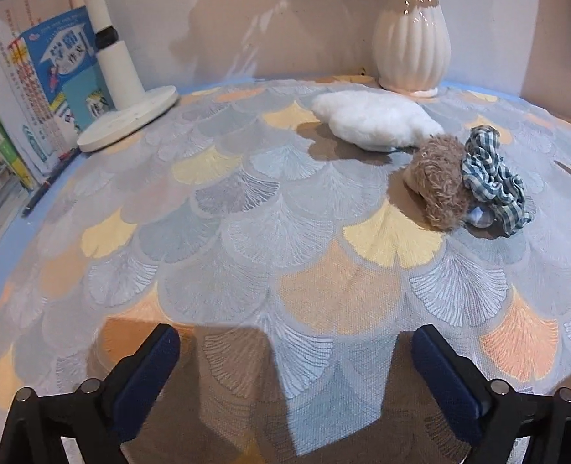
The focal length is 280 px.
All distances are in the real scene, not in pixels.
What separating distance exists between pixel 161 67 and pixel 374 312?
1.422ft

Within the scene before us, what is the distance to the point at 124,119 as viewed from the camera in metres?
0.28

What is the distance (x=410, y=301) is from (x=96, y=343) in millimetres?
163

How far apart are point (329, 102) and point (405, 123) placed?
54mm

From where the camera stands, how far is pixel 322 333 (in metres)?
0.11

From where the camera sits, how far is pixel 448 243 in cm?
13.4

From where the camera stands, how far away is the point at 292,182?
17.7 cm

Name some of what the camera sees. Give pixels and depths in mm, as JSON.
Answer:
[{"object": "brown plush toy", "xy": [438, 188], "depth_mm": 128}, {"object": "tabletop", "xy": [251, 238], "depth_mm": 151}, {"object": "white vase", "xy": [413, 37], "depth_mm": 208}, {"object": "blue checked scrunchie", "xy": [495, 179], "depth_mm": 125}]

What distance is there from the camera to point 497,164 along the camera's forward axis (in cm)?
12.4

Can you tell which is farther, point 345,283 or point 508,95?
point 508,95

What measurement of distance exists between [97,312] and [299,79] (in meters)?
0.33

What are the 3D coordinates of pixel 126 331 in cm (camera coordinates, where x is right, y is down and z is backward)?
(-8.3, 5.0, -12.1)

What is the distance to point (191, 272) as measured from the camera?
0.14 meters

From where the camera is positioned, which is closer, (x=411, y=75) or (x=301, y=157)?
(x=301, y=157)

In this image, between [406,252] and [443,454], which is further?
[406,252]

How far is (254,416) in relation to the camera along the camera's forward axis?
0.09 m

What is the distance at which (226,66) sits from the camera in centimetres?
34.7

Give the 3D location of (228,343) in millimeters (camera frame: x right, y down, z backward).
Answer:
(-25, 49, -115)
